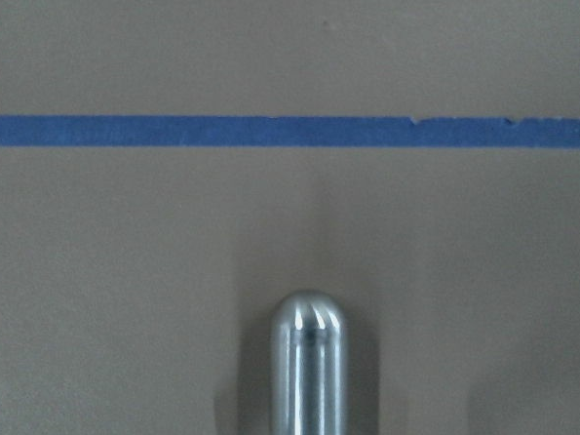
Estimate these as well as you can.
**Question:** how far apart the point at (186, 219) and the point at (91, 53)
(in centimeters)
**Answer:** ~6.0 cm

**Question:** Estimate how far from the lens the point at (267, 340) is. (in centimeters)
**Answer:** Somewhere near 15.1 cm.

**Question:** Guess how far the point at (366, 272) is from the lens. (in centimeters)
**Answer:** I'd estimate 15.0 cm.

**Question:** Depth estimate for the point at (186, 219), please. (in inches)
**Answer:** Around 5.8 in.

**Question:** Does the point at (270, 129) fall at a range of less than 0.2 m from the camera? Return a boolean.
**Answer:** true

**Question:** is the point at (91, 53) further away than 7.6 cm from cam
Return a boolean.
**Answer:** true

